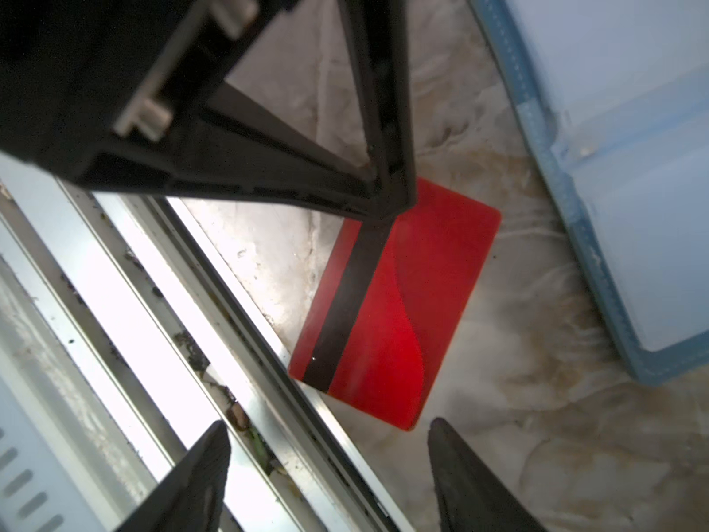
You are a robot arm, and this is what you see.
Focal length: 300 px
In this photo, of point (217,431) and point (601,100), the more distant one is point (601,100).
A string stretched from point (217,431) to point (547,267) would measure 12.3cm.
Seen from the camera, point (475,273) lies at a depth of 10.7cm.
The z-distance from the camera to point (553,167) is 11.2cm.
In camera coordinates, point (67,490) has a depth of 11.7cm.
